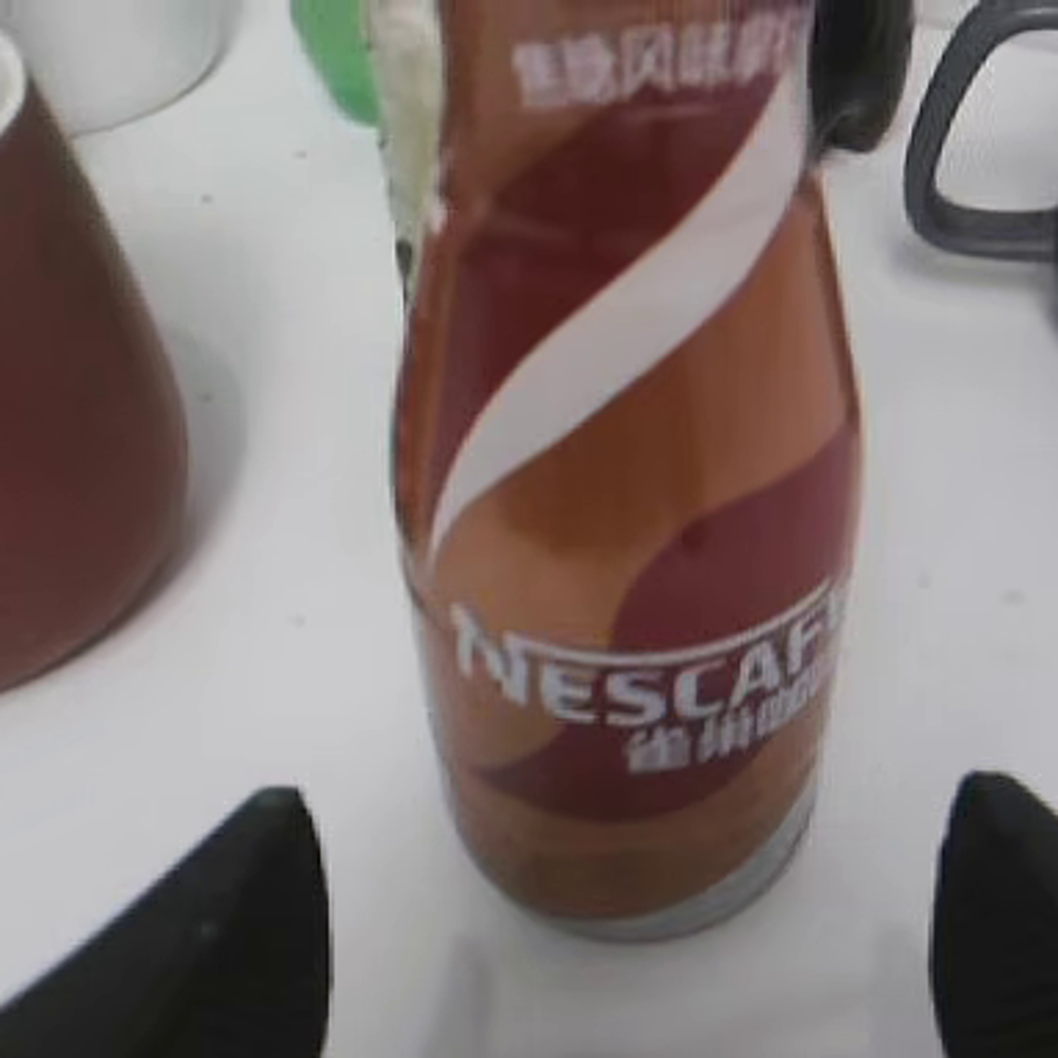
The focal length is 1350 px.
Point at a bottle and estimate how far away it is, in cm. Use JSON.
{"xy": [628, 429], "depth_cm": 12.9}
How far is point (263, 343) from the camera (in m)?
0.286
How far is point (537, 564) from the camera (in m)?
0.139
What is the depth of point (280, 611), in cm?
23.1
